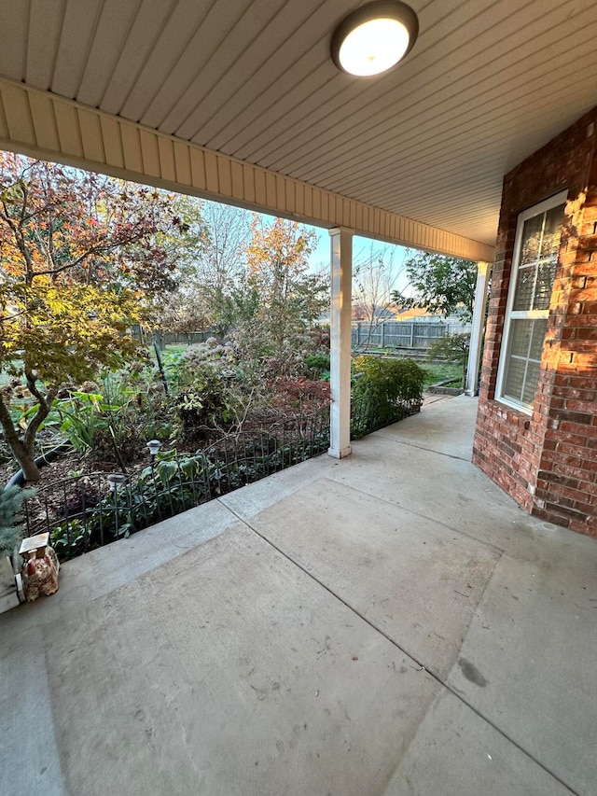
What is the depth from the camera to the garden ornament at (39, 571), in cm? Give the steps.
Opposite edges: (36, 534), (43, 597)
Real size parallel to the image plane ≈ 34.9 cm
Size in pixels = √((43 - 36)² + (597 - 534)²) = 63 px
Focal length ≈ 330 px
Distance from the camera = focal length × real size / size in pixels = 330 × 34.9 / 63 = 182.8 cm
